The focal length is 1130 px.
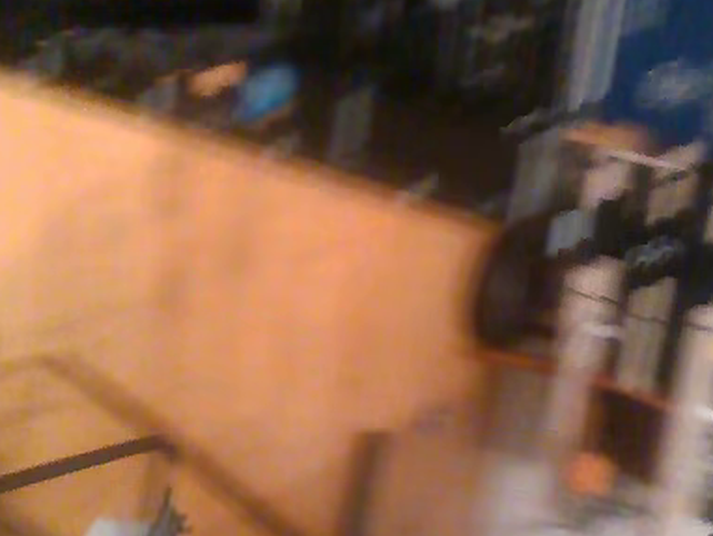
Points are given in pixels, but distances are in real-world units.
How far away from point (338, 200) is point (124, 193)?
145 millimetres

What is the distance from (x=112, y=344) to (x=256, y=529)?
0.190 metres

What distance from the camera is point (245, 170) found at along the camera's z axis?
470 mm

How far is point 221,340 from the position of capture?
504mm

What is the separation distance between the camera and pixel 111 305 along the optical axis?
17.07 inches

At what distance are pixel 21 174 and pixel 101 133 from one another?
3.3 cm

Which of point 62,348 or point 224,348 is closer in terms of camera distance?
point 62,348

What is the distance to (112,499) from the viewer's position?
478 mm

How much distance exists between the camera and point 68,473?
17.64 inches

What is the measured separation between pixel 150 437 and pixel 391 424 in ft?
0.764

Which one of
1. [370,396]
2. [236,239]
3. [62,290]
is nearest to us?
[62,290]

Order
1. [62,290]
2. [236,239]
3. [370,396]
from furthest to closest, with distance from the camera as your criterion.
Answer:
[370,396] → [236,239] → [62,290]

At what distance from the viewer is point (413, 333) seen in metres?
0.670

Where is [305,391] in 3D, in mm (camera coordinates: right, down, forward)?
(-26, 63, 583)

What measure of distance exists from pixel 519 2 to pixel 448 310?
26.3 centimetres

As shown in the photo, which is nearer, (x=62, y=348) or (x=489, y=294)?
(x=62, y=348)

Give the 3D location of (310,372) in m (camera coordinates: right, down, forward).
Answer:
(-0.023, 0.053, 0.582)

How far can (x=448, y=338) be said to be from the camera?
2.352 feet

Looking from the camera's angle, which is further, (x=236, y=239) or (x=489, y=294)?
(x=489, y=294)

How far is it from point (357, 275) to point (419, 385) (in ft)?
0.471

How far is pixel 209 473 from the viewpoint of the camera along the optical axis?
1.760 feet

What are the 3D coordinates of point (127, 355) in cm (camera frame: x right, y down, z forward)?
(-8.9, 3.4, 45.3)

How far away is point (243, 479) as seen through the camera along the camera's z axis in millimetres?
564
